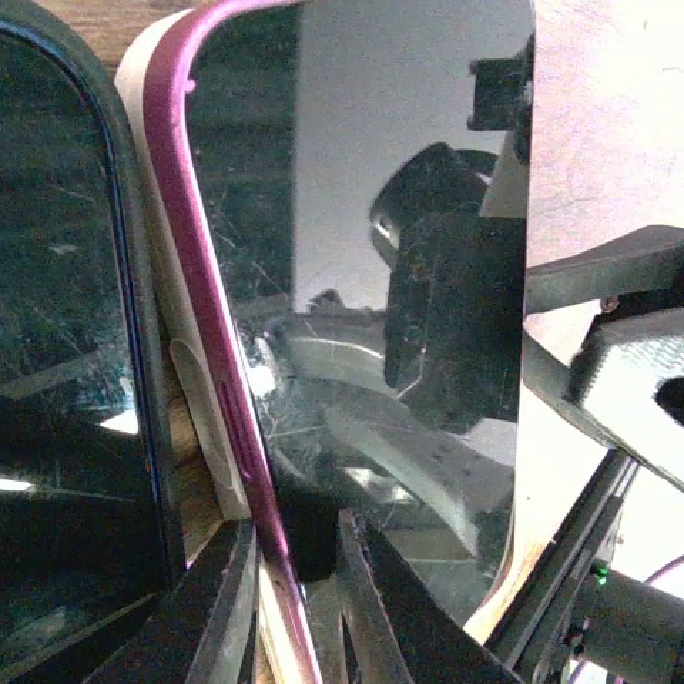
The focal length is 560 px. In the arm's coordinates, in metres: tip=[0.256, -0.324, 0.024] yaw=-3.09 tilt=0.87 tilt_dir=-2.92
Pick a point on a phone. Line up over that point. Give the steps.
Phone: pixel (334, 146)
Spot straight below the gripper: (297, 550)
Error right in the image ≈ 0.008 m
Error up in the image ≈ 0.066 m
Image right, in the arm's axes = (cos(yaw), sin(yaw)) = (cos(-3.09), sin(-3.09)) = (-0.999, -0.052)
Image up, in the arm's axes = (-sin(yaw), cos(yaw)) = (0.052, -0.999)
Move = error right × image right + error up × image up = 0.008 × (-0.999, -0.052) + 0.066 × (0.052, -0.999) = (-0.005, -0.066) m
Target = tip + move = (0.256, -0.324) + (-0.005, -0.066) = (0.251, -0.390) m
Distance to move = √((-0.005)² + (-0.066)²) = 0.066 m
Lined up before moving (within 0.02 m)? 0.066 ≥ 0.02, so no
